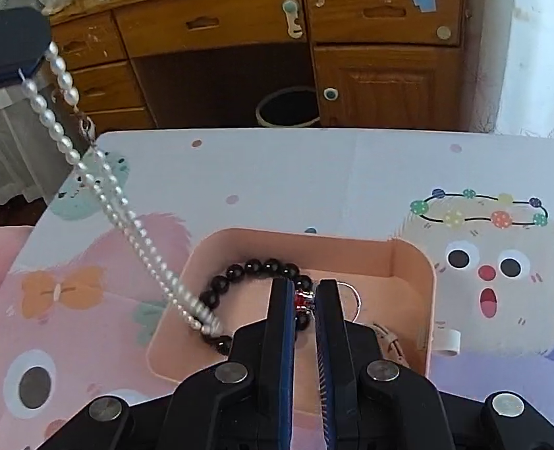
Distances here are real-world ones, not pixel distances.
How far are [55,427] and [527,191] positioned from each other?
47.3cm

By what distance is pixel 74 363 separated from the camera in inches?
12.08

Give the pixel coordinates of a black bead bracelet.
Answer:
[257,269]

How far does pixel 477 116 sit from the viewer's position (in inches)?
27.72

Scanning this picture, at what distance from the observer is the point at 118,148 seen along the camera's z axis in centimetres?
50.1

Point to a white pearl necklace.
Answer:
(99, 170)

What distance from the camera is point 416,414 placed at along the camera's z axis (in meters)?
0.066

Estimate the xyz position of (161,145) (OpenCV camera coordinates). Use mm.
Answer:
(-146, -98, 484)

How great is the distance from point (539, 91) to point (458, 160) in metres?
0.215

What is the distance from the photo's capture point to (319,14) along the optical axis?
775 millimetres

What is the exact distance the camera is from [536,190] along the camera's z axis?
332 millimetres

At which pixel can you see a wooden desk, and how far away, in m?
(284, 19), 0.804 m

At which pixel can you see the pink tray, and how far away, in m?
(409, 263), 0.279 m

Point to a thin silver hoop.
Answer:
[353,302]

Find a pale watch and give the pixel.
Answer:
(389,342)

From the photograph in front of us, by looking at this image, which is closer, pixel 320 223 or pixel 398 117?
pixel 320 223

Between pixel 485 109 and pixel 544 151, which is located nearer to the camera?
pixel 544 151

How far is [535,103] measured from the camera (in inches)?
17.98

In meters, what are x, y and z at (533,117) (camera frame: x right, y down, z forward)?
(0.360, -0.146, 0.472)

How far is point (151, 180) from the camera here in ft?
1.456

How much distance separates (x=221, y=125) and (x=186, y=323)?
123.2 centimetres

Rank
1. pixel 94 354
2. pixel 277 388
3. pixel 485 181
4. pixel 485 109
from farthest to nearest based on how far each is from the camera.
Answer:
pixel 485 109 → pixel 485 181 → pixel 94 354 → pixel 277 388

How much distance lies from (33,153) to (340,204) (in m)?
1.251
